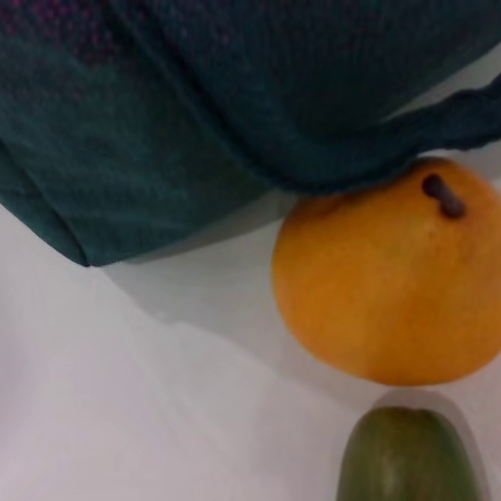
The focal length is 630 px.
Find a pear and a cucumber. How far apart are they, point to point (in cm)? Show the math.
Pear: pixel (399, 276), depth ~ 17.2 cm
Cucumber: pixel (406, 458), depth ~ 17.6 cm
Offset across the image ~ 5.1 cm
Depth offset = 17.6 - 17.2 = 0.4 cm
Straight-line distance = sqrt(offset across the image**2 + depth offset**2) = sqrt(5.1**2 + 0.4**2) = 5.1 cm
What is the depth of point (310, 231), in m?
0.189
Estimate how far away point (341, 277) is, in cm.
18.0
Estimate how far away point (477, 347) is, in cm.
18.4
